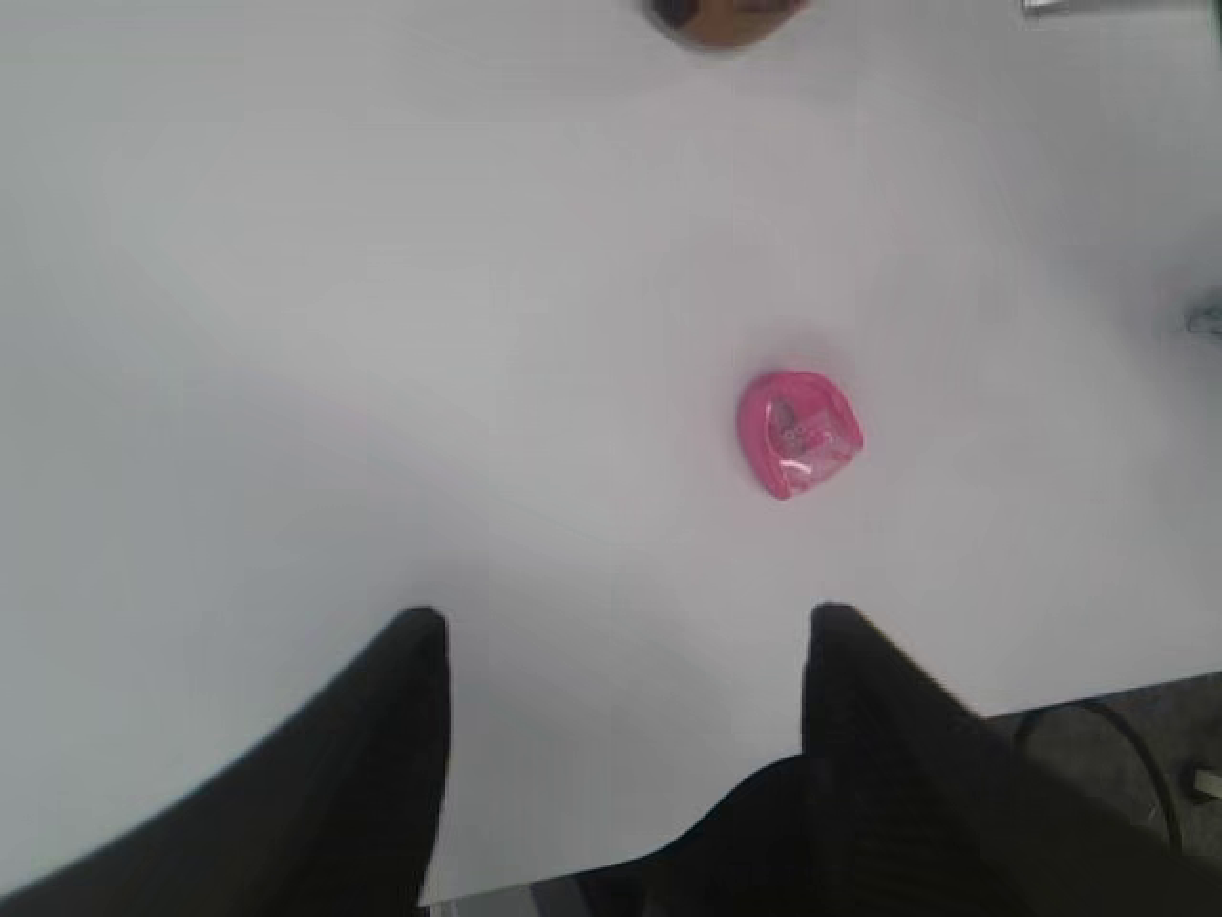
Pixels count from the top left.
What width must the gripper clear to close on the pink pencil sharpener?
around 1.5 in
